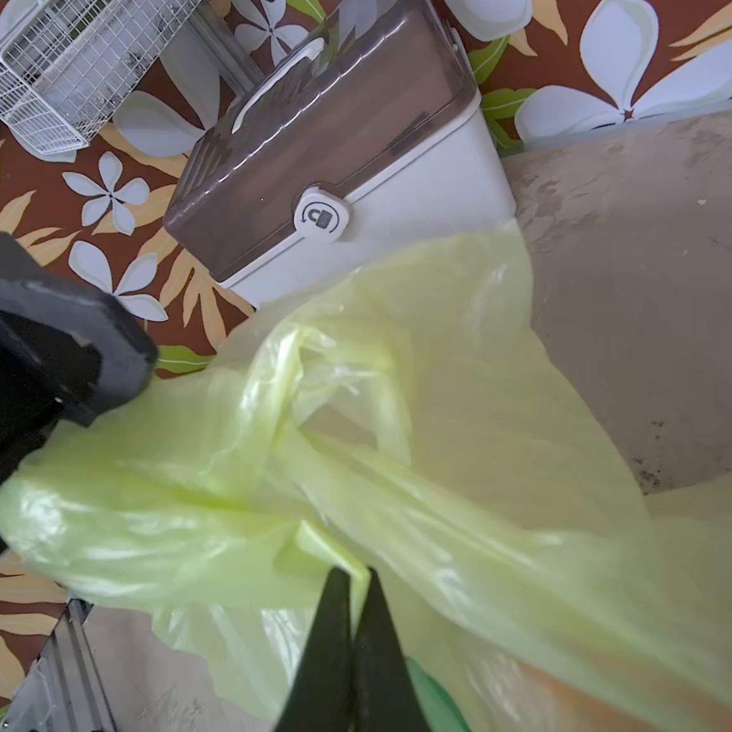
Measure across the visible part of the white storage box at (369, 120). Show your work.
Physical size ≈ 30.9 cm
Endpoints: (177, 186), (475, 85)
Apparent size = sqrt((475 - 177)^2 + (186 - 85)^2) = 315 px
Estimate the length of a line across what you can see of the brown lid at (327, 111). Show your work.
Physical size ≈ 30.4 cm
Endpoints: (171, 234), (441, 24)
Apparent size = sqrt((441 - 171)^2 + (234 - 24)^2) = 342 px
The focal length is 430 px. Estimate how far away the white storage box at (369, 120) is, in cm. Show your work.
Distance from the camera = focal length * physical size / apparent size = 430 * 30.9 / 315 = 42.2 cm
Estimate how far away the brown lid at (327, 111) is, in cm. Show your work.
Distance from the camera = focal length * physical size / apparent size = 430 * 30.4 / 342 = 38.2 cm
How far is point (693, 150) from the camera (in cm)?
36.0
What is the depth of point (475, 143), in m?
0.373
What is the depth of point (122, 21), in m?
0.418
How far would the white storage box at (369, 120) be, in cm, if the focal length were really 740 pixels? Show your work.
Distance from the camera = focal length * physical size / apparent size = 740 * 30.9 / 315 = 72.6 cm
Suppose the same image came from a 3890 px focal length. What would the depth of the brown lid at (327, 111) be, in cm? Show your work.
Distance from the camera = focal length * physical size / apparent size = 3890 * 30.4 / 342 = 345.8 cm
